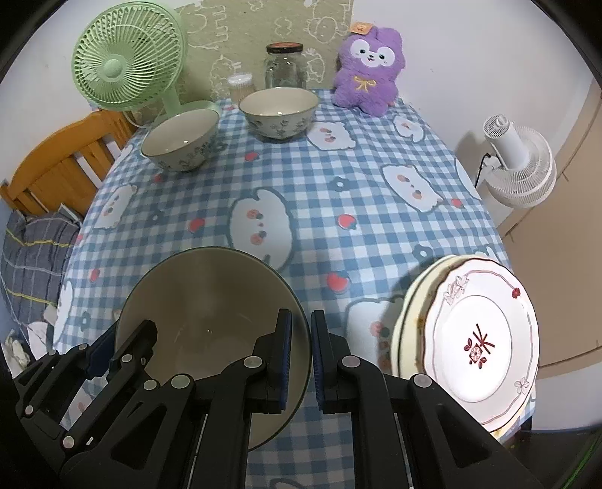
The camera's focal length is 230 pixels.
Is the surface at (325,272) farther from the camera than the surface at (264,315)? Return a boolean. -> true
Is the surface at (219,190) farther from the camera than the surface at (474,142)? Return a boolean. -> false
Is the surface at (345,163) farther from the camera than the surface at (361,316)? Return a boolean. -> true
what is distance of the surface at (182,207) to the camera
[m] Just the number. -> 0.288
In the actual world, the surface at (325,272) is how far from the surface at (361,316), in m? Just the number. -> 0.060
